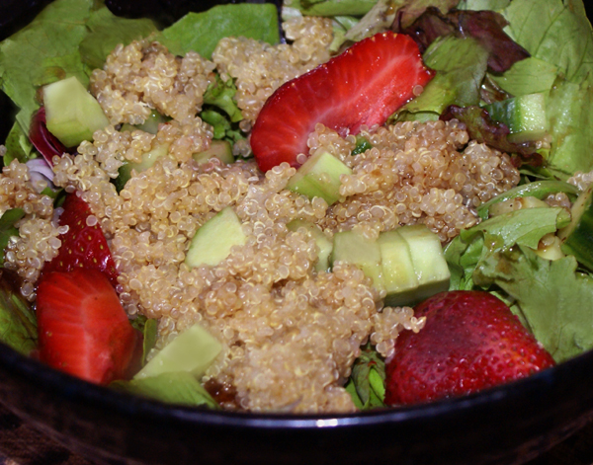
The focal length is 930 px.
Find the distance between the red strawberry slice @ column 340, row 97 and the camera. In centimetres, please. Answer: About 20.0 cm
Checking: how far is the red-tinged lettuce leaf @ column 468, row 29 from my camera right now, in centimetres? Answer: About 20.7 cm
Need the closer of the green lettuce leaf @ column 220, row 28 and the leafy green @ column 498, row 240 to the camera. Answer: The leafy green
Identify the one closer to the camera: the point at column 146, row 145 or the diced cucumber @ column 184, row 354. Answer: The diced cucumber @ column 184, row 354
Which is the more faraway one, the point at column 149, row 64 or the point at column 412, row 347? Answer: The point at column 149, row 64
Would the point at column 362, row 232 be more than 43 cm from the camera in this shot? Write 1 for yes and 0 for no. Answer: 0
